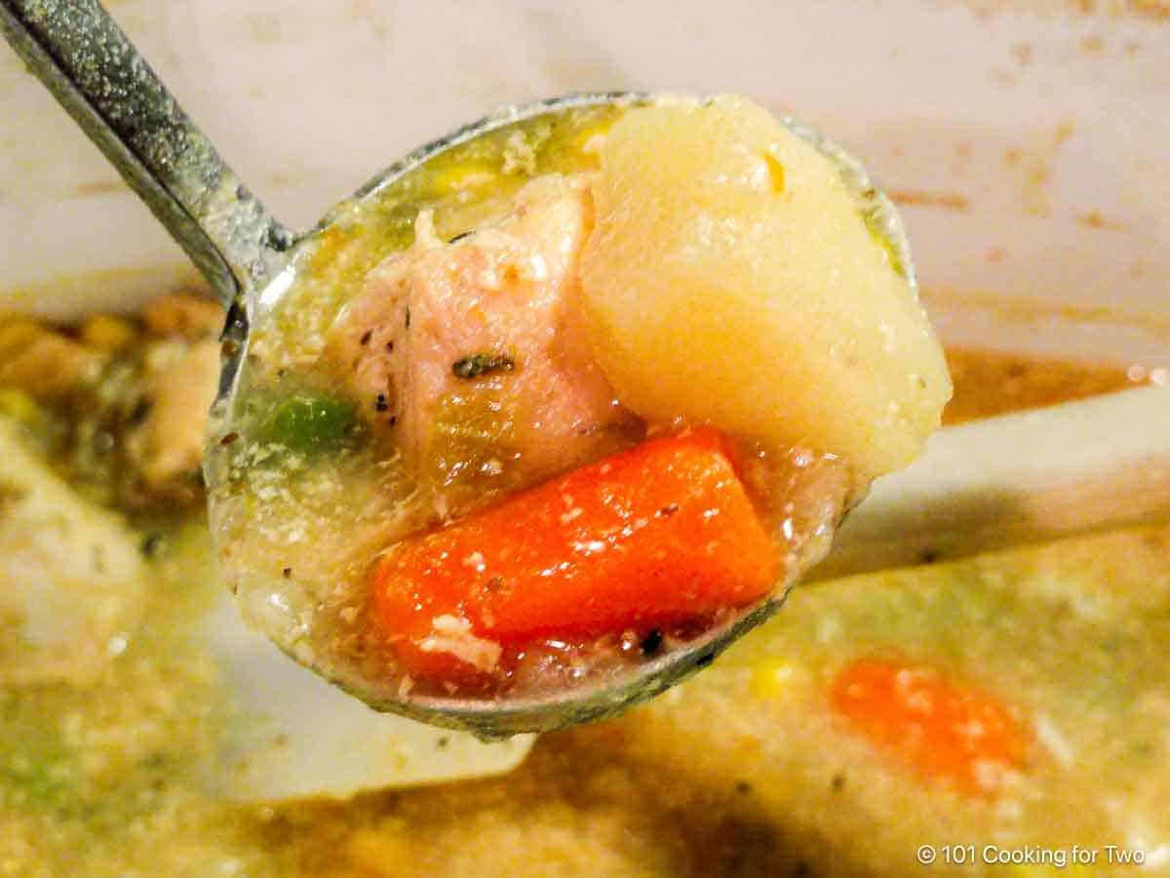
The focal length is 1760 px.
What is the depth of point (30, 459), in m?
0.240
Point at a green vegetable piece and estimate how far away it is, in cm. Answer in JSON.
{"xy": [310, 423], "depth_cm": 17.0}
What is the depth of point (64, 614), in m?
0.230
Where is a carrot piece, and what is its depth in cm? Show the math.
Pixel: (578, 556)
Endpoints: (378, 616), (754, 510)
Size in pixels = sqrt((754 - 378)^2 + (616 - 510)^2) = 391 px
Actual size: about 3.4 cm
Depth = focal length * actual size / size in pixels = 1760 * 3.4 / 391 = 15.3 cm
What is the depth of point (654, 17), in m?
0.219
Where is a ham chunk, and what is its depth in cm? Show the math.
Pixel: (484, 349)
Endpoints: (439, 513), (530, 182)
Size in pixels = sqrt((530 - 439)^2 + (513 - 182)^2) = 343 px
Actual size: about 3.2 cm
Depth = focal length * actual size / size in pixels = 1760 * 3.2 / 343 = 16.4 cm
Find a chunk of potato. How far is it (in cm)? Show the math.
Pixel: (754, 291)
Endpoints: (606, 139), (915, 452)
Size in pixels = sqrt((915 - 606)^2 + (452 - 139)^2) = 440 px
Actual size: about 3.8 cm
Depth = focal length * actual size / size in pixels = 1760 * 3.8 / 440 = 15.2 cm
